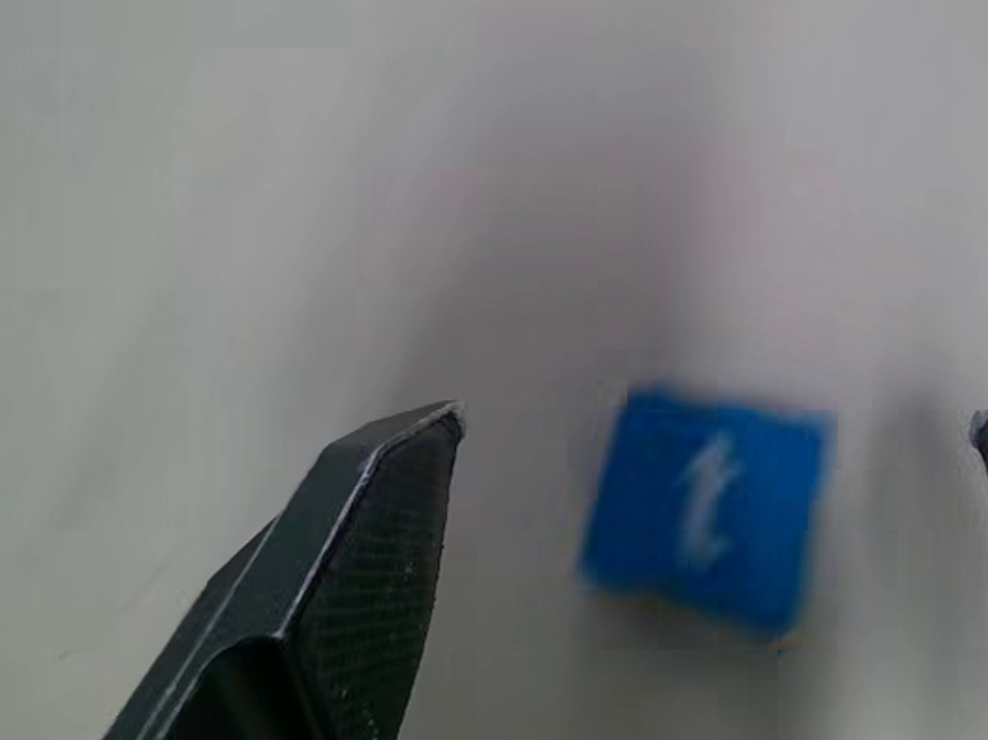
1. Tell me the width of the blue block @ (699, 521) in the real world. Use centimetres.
3.1cm
